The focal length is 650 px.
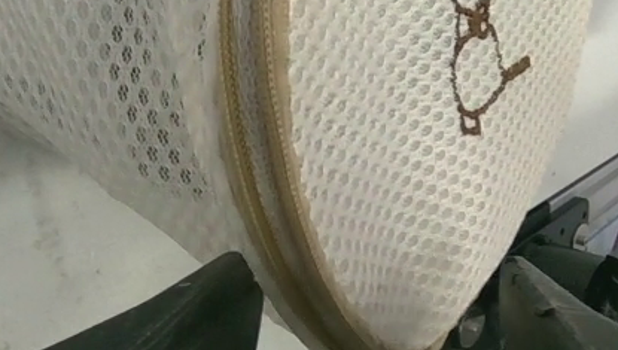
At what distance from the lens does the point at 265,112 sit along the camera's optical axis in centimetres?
10.6

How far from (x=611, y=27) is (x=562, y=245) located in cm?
19.6

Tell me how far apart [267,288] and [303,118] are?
3.6cm

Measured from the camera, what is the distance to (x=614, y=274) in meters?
0.40

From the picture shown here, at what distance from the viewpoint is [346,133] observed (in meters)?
0.12

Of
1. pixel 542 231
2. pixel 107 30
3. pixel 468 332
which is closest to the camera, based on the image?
pixel 107 30

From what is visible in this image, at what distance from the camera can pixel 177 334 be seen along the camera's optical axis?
99mm

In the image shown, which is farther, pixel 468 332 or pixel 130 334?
pixel 468 332

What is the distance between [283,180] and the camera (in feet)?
0.37

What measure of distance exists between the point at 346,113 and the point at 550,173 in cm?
41.4

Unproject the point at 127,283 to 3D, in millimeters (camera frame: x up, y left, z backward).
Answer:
(-43, 70, -264)

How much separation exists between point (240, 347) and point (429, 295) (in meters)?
0.05

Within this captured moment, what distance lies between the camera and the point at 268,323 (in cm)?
31.7

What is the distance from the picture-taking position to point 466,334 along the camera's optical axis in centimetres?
42.0

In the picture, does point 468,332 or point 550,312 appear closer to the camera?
point 550,312

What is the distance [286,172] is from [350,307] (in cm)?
3.6

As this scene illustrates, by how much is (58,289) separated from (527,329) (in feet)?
0.63

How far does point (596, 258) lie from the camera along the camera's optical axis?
430mm

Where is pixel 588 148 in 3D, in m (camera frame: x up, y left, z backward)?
(0.023, -0.242, -0.530)

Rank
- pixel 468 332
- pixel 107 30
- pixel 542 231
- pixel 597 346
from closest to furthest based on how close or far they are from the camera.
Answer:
1. pixel 597 346
2. pixel 107 30
3. pixel 468 332
4. pixel 542 231

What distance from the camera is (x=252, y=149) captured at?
109mm

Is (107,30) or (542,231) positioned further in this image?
(542,231)

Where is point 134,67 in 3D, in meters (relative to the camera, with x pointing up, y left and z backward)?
(0.020, 0.032, -0.128)
